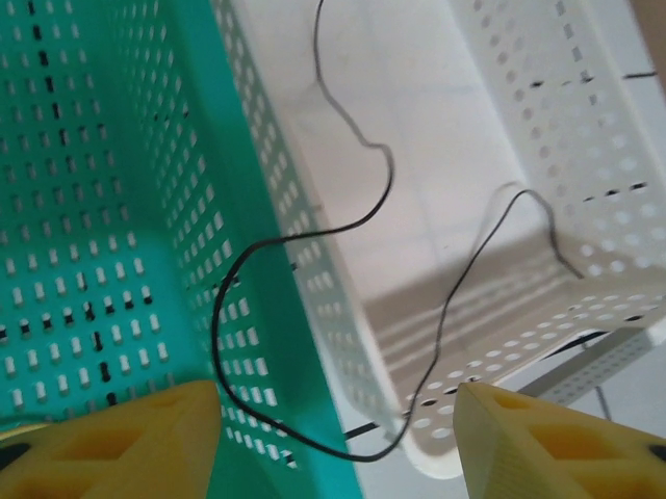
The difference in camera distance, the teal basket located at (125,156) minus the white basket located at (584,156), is -2.0 inches.
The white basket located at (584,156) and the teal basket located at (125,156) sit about 11.0 inches from each other.
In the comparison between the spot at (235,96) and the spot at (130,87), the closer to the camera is the spot at (235,96).
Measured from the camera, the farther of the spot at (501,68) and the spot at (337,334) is the spot at (501,68).
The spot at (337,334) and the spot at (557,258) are 7.6 inches apart.
